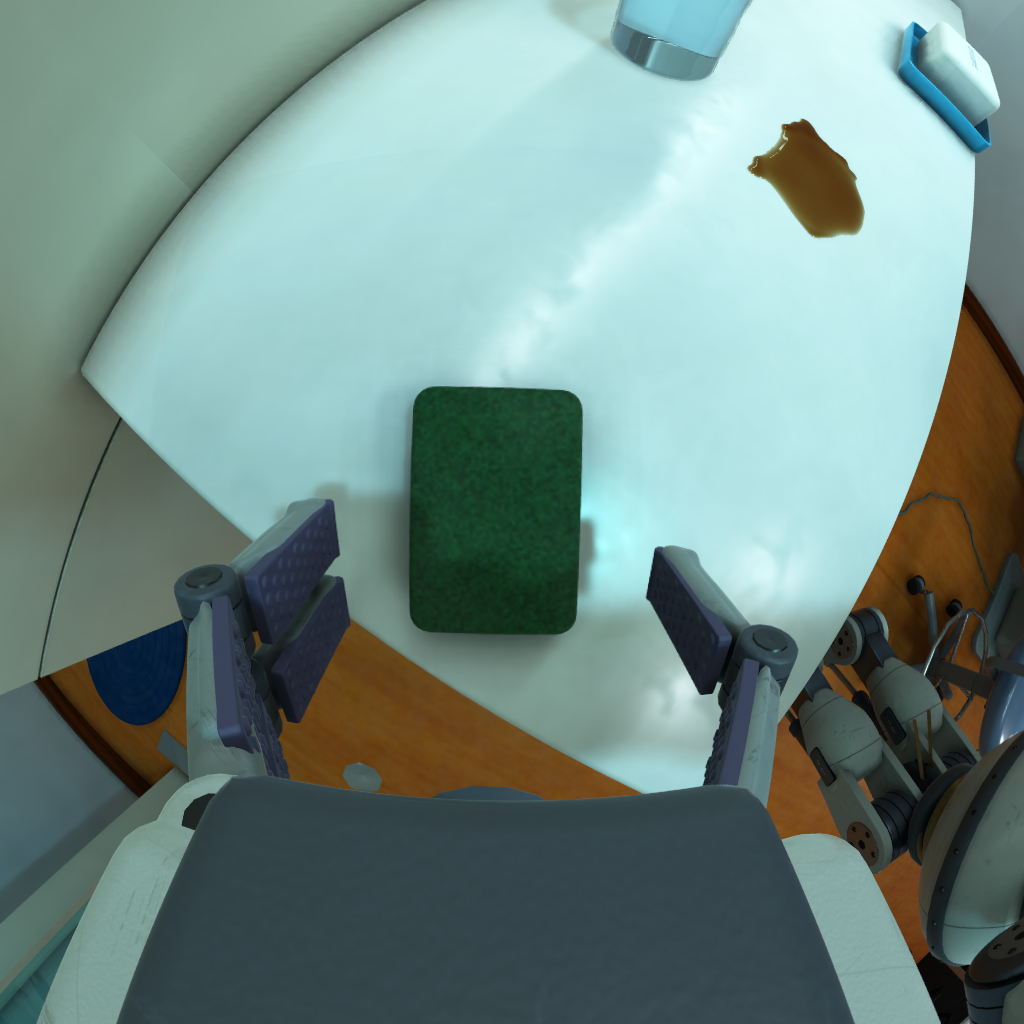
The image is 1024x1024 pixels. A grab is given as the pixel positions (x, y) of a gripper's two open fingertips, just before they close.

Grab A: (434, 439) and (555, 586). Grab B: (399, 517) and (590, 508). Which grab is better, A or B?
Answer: B

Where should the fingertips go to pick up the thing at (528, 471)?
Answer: [[394, 509], [594, 511]]

